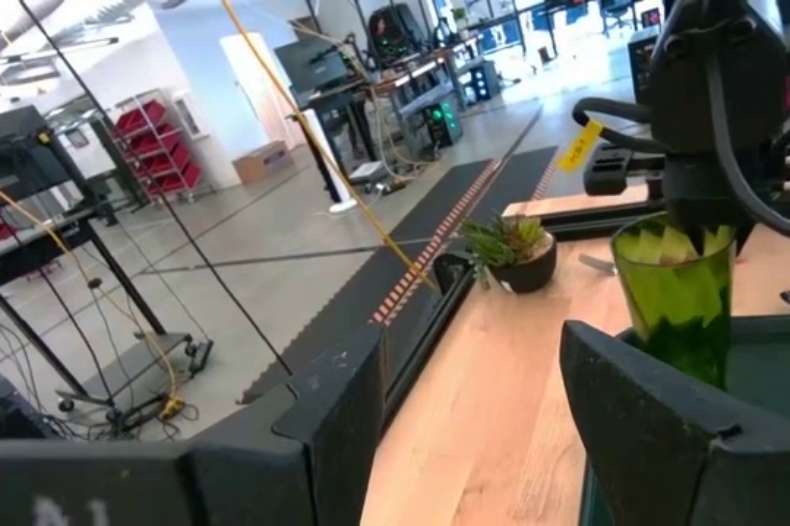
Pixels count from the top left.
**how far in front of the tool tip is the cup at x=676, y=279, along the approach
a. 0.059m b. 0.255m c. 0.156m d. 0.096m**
b

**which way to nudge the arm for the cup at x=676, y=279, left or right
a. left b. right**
b

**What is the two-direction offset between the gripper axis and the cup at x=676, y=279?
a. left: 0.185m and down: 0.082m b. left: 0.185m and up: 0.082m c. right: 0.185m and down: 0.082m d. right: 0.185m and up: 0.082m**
c

